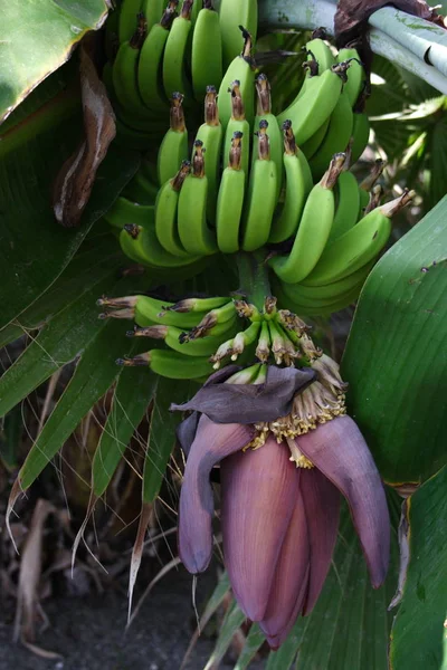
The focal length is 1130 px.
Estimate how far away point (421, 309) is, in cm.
110.1
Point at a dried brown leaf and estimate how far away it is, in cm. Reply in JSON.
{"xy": [89, 145], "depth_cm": 123.1}
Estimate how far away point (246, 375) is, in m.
1.146
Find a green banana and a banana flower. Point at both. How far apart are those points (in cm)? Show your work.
Green banana: pixel (211, 147), depth ≈ 122.7 cm
Banana flower: pixel (277, 487), depth ≈ 113.0 cm
Offset across the image ≈ 36.2 cm
Depth offset = 122.7 − 113.0 = 9.7 cm
Straight-line distance = √(offset across the image² + depth offset²) = √(36.2² + 9.7²) = 37.5 cm
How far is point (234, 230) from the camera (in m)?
1.230
